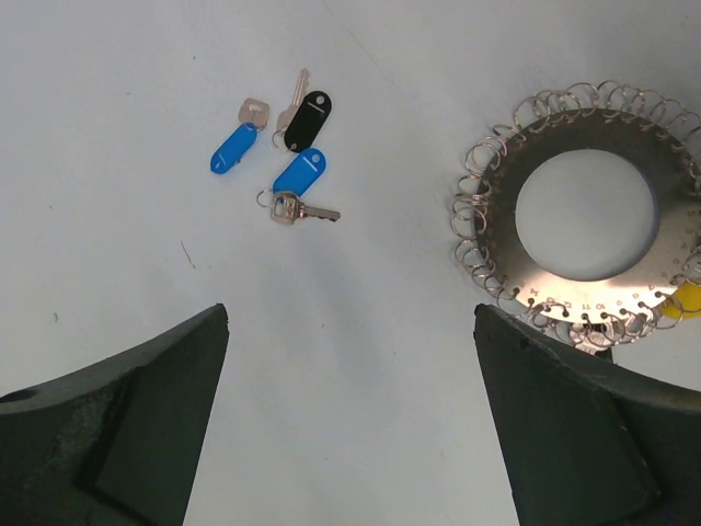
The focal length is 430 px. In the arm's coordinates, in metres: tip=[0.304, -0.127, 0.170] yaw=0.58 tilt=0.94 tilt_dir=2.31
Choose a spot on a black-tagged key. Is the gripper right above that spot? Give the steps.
Black-tagged key: pixel (302, 130)
Where the gripper would land: (400, 299)
Gap right in the image ~ -0.068 m
Gap up in the image ~ 0.125 m
Image right, in the arm's axes = (cos(yaw), sin(yaw)) = (cos(0.58), sin(0.58)) = (0.836, 0.548)
Image up, in the arm's axes = (-sin(yaw), cos(yaw)) = (-0.548, 0.836)
Move = gap right * image right + gap up * image up = -0.068 * (0.836, 0.548) + 0.125 * (-0.548, 0.836) = (-0.125, 0.067) m
Goal = tip + move = (0.304, -0.127) + (-0.125, 0.067) = (0.179, -0.060) m
Length of the move = sqrt((-0.125)**2 + 0.067**2) = 0.142 m
Lined up (within 0.02 m)? 0.142 >= 0.02, so no
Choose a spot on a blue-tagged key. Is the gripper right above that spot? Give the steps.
Blue-tagged key: pixel (308, 167)
Where the gripper would land: (400, 299)
Gap right in the image ~ -0.064 m
Gap up in the image ~ 0.097 m
Image right, in the arm's axes = (cos(yaw), sin(yaw)) = (cos(0.58), sin(0.58)) = (0.836, 0.548)
Image up, in the arm's axes = (-sin(yaw), cos(yaw)) = (-0.548, 0.836)
Move = gap right * image right + gap up * image up = -0.064 * (0.836, 0.548) + 0.097 * (-0.548, 0.836) = (-0.107, 0.046) m
Goal = tip + move = (0.304, -0.127) + (-0.107, 0.046) = (0.197, -0.081) m
Length of the move = sqrt((-0.107)**2 + 0.046**2) = 0.116 m
Lined up (within 0.02 m)? 0.116 >= 0.02, so no
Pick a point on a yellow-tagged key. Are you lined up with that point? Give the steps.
Yellow-tagged key: pixel (685, 290)
Where the gripper would land: (400, 299)
Gap right in the image ~ 0.179 m
Gap up in the image ~ 0.005 m
Image right, in the arm's axes = (cos(yaw), sin(yaw)) = (cos(0.58), sin(0.58)) = (0.836, 0.548)
Image up, in the arm's axes = (-sin(yaw), cos(yaw)) = (-0.548, 0.836)
Move = gap right * image right + gap up * image up = 0.179 * (0.836, 0.548) + 0.005 * (-0.548, 0.836) = (0.147, 0.102) m
Goal = tip + move = (0.304, -0.127) + (0.147, 0.102) = (0.451, -0.025) m
Length of the move = sqrt(0.147**2 + 0.102**2) = 0.179 m
Lined up (within 0.02 m)? 0.179 >= 0.02, so no
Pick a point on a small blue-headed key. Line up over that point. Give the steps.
Small blue-headed key: pixel (254, 112)
Where the gripper would land: (400, 299)
Gap right in the image ~ -0.107 m
Gap up in the image ~ 0.143 m
Image right, in the arm's axes = (cos(yaw), sin(yaw)) = (cos(0.58), sin(0.58)) = (0.836, 0.548)
Image up, in the arm's axes = (-sin(yaw), cos(yaw)) = (-0.548, 0.836)
Move = gap right * image right + gap up * image up = -0.107 * (0.836, 0.548) + 0.143 * (-0.548, 0.836) = (-0.168, 0.061) m
Goal = tip + move = (0.304, -0.127) + (-0.168, 0.061) = (0.136, -0.066) m
Length of the move = sqrt((-0.168)**2 + 0.061**2) = 0.179 m
Already lined up (within 0.02 m)? 0.179 >= 0.02, so no
